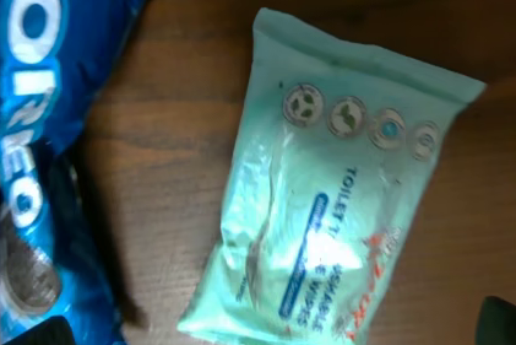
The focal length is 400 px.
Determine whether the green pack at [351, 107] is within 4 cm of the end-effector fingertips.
No

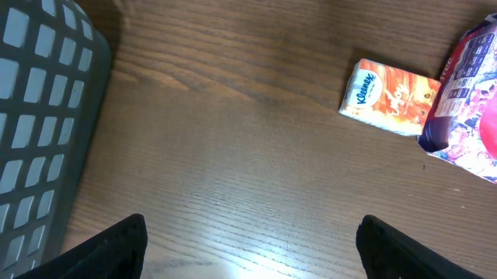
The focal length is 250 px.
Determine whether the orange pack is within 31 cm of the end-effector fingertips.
Yes

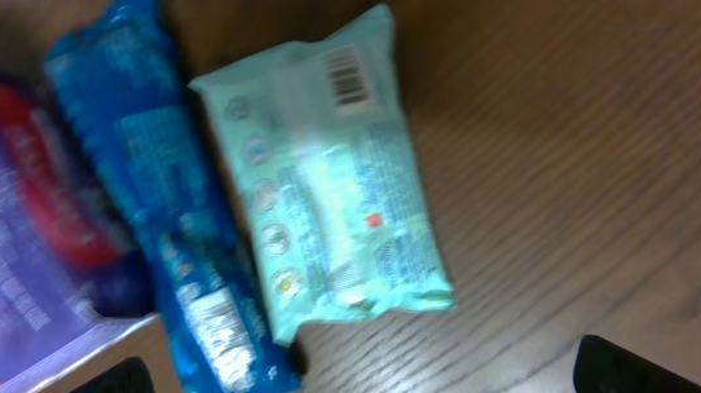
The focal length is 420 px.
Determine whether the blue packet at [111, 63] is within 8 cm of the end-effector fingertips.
No

